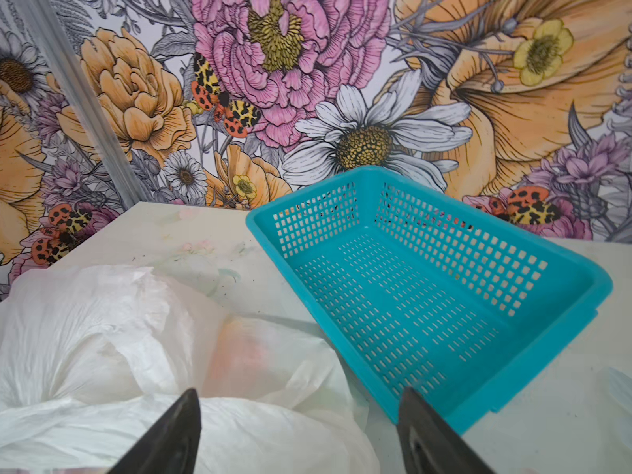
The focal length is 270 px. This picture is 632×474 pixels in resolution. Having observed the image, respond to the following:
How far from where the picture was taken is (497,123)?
43.4 cm

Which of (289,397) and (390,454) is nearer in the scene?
(289,397)

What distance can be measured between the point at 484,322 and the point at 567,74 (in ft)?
1.063

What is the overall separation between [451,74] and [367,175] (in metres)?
0.176

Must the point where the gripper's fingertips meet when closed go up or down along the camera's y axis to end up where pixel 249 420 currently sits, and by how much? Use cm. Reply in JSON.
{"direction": "down", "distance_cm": 4.6}

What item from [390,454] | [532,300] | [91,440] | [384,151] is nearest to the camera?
[91,440]

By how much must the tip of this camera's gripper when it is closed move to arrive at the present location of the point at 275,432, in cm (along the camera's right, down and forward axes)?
(-1.7, 5.2, 5.7)

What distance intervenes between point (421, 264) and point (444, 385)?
184 millimetres

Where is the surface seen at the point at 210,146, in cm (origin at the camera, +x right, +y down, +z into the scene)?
(-24.3, -19.1, 59.8)

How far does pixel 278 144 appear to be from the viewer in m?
0.550

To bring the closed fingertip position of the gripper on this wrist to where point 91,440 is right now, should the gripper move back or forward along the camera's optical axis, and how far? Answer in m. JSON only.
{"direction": "forward", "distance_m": 0.048}

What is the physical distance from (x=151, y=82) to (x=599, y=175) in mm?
810

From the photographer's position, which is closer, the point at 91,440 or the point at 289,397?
the point at 91,440

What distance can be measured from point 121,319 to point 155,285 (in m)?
0.037

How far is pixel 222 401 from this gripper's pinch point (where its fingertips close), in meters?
0.087

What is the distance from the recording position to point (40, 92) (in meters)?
0.526

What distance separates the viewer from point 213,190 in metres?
0.667

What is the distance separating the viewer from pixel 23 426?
140 mm

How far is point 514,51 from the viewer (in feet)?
1.262

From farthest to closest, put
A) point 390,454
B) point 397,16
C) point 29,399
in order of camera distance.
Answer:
point 397,16 → point 390,454 → point 29,399

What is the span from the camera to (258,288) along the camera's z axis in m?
0.430

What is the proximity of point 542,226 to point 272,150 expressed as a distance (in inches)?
20.43

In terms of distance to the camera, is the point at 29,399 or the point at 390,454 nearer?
the point at 29,399

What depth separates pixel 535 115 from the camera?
41.6 cm

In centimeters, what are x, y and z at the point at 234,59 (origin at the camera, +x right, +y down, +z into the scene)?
(-15.0, -29.8, 48.3)

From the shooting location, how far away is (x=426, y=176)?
0.506m

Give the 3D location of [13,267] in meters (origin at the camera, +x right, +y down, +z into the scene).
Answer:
(-0.620, 0.057, 0.498)
